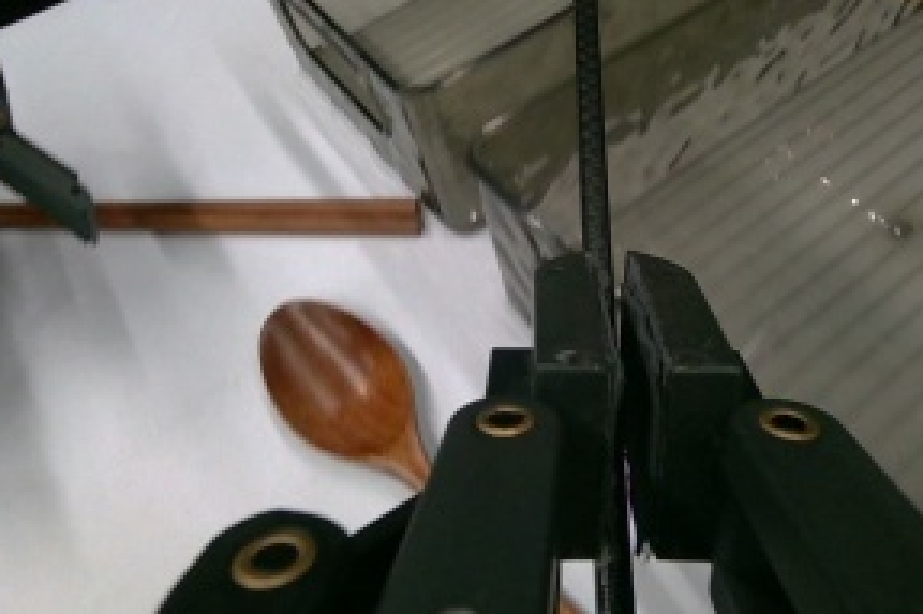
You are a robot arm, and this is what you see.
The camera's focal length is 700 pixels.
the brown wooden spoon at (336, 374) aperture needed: 4.1 centimetres
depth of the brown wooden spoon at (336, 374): 23.0 centimetres
